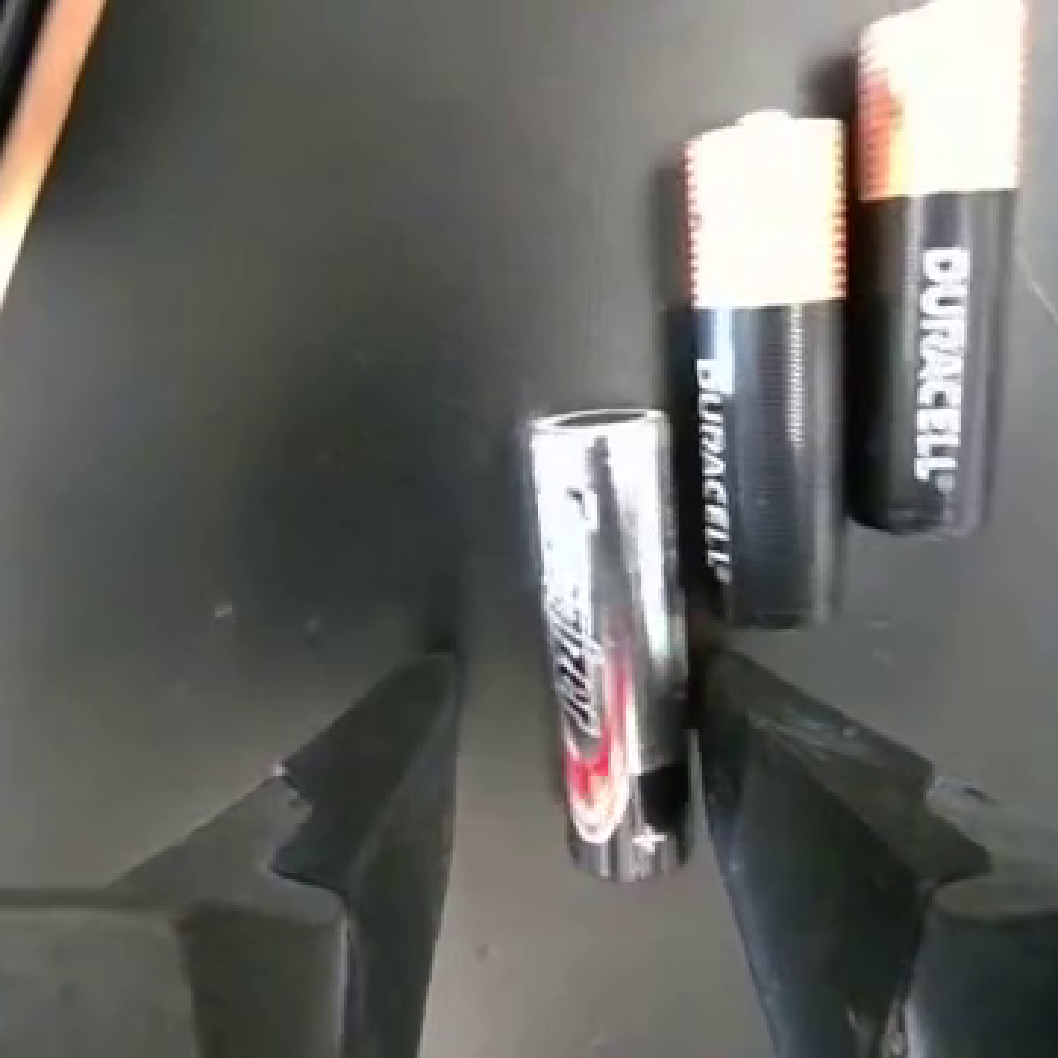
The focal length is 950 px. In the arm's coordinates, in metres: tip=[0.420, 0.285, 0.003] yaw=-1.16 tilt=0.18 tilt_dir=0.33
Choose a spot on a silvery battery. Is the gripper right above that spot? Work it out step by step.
Silvery battery: at (601, 692)
Going straight down, the gripper lands at: (562, 695)
Offset right in the image ≈ 0.003 m
Offset up in the image ≈ 0.003 m
Image right, in the arm's axes = (cos(yaw), sin(yaw)) = (cos(-1.16), sin(-1.16)) = (0.399, -0.917)
Image up, in the arm's axes = (-sin(yaw), cos(yaw)) = (0.917, 0.399)
Move = offset right × image right + offset up × image up = 0.003 × (0.399, -0.917) + 0.003 × (0.917, 0.399) = (0.004, -0.002) m
New position = tip + move = (0.420, 0.285) + (0.004, -0.002) = (0.424, 0.283) m
Distance to move = √(0.004² + (-0.002)²) = 0.004 m
Lined up (within 0.02 m)? 0.004 < 0.02, so yes
